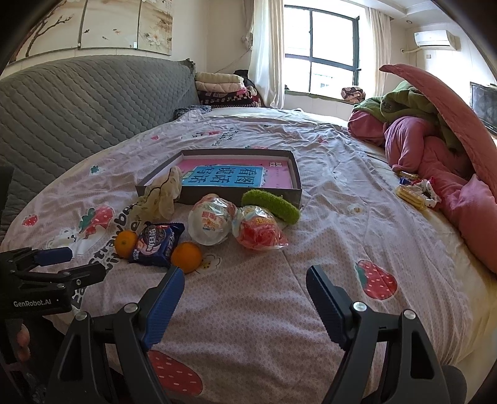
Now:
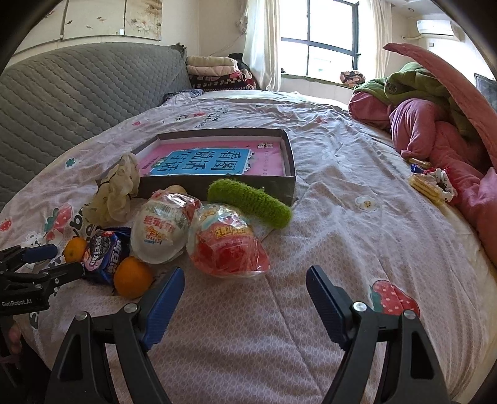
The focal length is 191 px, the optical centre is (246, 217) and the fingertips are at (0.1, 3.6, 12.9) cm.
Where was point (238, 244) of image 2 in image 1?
[269, 228]
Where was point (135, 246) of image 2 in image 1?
[192, 234]
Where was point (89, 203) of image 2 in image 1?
[140, 204]
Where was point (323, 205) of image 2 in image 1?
[322, 211]
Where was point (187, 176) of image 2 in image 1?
[221, 187]
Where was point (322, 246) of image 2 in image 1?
[321, 236]
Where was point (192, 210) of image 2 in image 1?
[231, 210]
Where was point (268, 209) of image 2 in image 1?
[285, 209]
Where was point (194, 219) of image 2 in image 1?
[238, 214]
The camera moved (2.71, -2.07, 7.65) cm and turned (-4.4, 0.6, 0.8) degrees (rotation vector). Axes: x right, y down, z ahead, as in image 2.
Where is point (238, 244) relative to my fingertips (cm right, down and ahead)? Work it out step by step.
Same point in image 1: (269, 228)
Lens distortion: small
Corrected for the turn = (269, 228) rotated by (4.4, -0.6, -0.8) degrees = (267, 213)
Disparity in y = 213 - 244 = -31 px
Pixels from centre = 213 - 217 = -4 px
Depth = (focal length * move down - pixels from centre * move ahead) / disparity = (191 * (-2.07) - (-4) * 7.65) / (-31) = (-395.37 - (-30.6)) / (-31) = -364.77 / (-31) = 11.8 cm
Right of the camera = (x - centre x) * depth / focal length = (238 - 246) * 11.8 / 191 = -0.5 cm
Down from the camera = (y - centre y) * depth / focal length = (244 - 217) * 11.8 / 191 = 1.7 cm
From the fingertips = (right, down, depth) - fingertips = (-0.5, 1.7, 11.8) - (0.1, 3.6, 12.9) = (-0.6, -1.9, -1.1) cm
Between the fingers? no
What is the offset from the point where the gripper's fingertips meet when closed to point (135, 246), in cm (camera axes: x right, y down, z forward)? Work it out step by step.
Same point in image 1: (192, 234)
Lens distortion: too large to triangulate
Depth by eye ≈ 13.4 cm
Right of the camera ≈ -8.9 cm
Down from the camera ≈ 2.4 cm
From the fingertips = (right, down, depth) - fingertips = (-8.9, 2.4, 13.4) - (0.1, 3.6, 12.9) = (-9.0, -1.2, 0.5) cm
Between the fingers? no
